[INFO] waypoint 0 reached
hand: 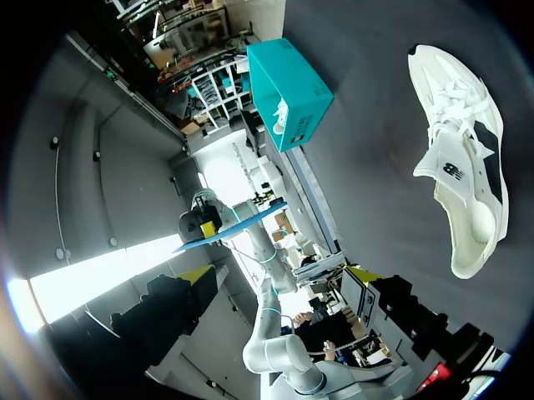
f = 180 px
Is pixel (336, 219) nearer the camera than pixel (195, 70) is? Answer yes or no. yes
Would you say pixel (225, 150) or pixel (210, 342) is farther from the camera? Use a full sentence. In this photo, of pixel (225, 150) and pixel (210, 342), the more distant one is pixel (225, 150).
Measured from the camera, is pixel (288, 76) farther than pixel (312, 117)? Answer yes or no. no
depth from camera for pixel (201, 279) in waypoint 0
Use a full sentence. By my estimate, pixel (201, 279) in waypoint 0 is 83 millimetres from the camera.
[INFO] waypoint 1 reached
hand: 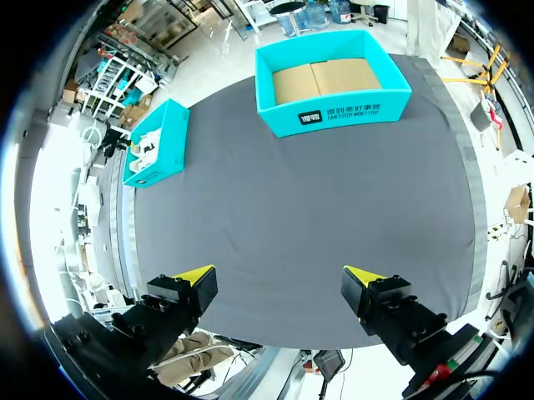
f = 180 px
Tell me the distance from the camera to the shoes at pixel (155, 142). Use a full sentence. The depth of the shoes at pixel (155, 142) is 603 millimetres.
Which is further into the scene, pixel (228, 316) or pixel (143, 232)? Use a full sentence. Between pixel (143, 232) and pixel (228, 316), the one that lies farther from the camera is pixel (143, 232).
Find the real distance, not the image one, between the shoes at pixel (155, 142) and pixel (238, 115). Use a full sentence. As the crow flies, the shoes at pixel (155, 142) to pixel (238, 115) is 425 millimetres.
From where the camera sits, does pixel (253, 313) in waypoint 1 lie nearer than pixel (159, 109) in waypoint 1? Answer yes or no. yes
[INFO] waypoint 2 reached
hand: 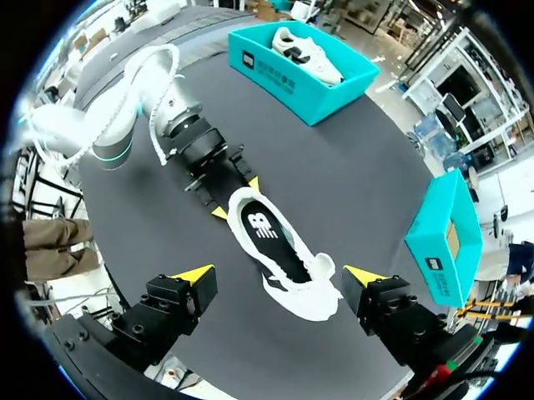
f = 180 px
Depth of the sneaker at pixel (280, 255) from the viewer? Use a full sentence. The distance from the camera to the sneaker at pixel (280, 255) is 316 millimetres.
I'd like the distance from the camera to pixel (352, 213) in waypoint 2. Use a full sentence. Looking through the camera, pixel (352, 213) in waypoint 2 is about 385 millimetres away.
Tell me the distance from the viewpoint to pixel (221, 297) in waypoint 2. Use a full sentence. Relative to the camera, pixel (221, 297) in waypoint 2 sits at a depth of 308 millimetres.
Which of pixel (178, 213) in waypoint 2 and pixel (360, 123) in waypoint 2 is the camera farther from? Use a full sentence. Checking pixel (178, 213) in waypoint 2 against pixel (360, 123) in waypoint 2, the farther from the camera turns out to be pixel (360, 123) in waypoint 2.
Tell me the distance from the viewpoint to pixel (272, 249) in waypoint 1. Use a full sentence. Along the camera's viewing axis, pixel (272, 249) in waypoint 1 is 469 millimetres out.
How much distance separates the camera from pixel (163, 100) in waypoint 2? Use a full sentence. The camera is separated from pixel (163, 100) in waypoint 2 by 196 millimetres.
